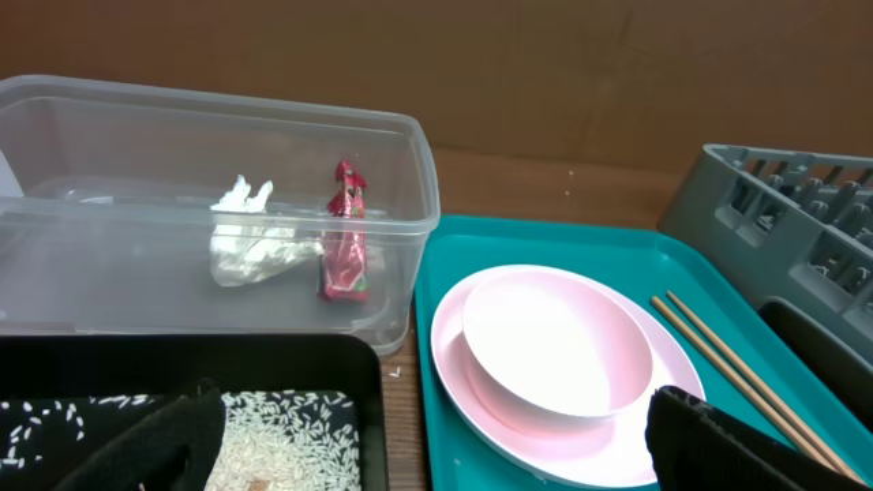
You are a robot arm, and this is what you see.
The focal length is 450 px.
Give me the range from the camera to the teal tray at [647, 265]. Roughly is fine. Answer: roughly 448 millimeters
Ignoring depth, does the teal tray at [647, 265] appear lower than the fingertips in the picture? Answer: no
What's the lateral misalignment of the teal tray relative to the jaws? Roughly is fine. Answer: 212 millimeters to the right
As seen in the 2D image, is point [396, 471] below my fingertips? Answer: yes
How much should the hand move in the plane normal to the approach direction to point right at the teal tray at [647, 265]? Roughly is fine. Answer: 212 millimeters to the right, then 142 millimeters down
